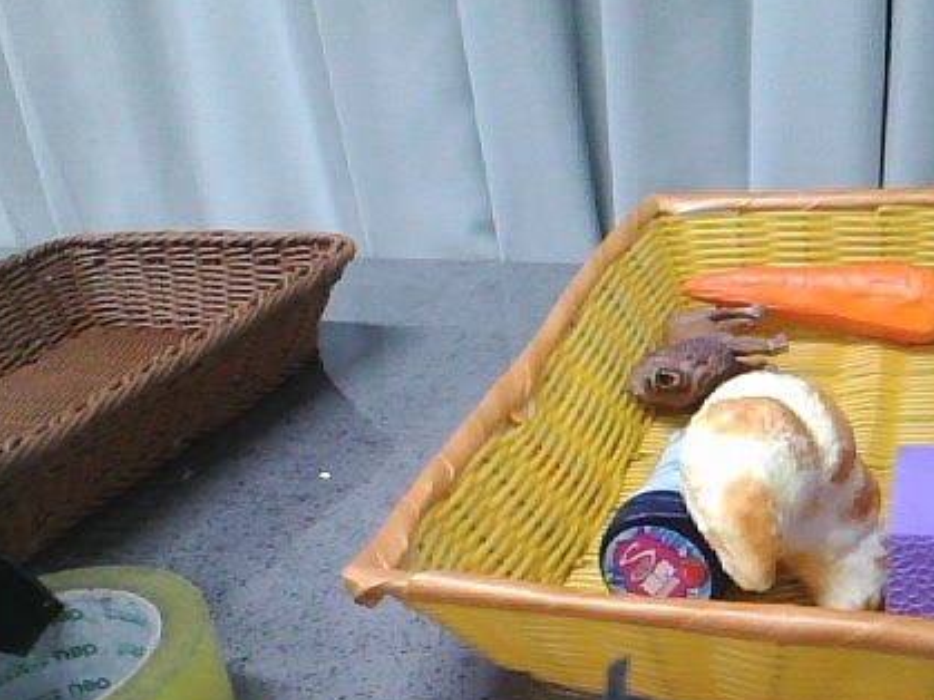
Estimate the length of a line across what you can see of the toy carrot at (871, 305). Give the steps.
Real span ≈ 3.9 cm
Edges: (870, 336), (874, 262)
Span in pixels = √((874 - 870)² + (336 - 262)²) = 74 px
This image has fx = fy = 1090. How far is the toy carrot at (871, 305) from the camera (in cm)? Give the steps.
Distance = focal length × real span / span in pixels = 1090 × 3.9 / 74 = 57.4 cm
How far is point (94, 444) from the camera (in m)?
0.488
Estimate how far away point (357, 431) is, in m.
0.584
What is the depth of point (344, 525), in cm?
49.9
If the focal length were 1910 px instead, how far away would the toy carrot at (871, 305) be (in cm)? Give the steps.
Distance = focal length × real span / span in pixels = 1910 × 3.9 / 74 = 100.7 cm
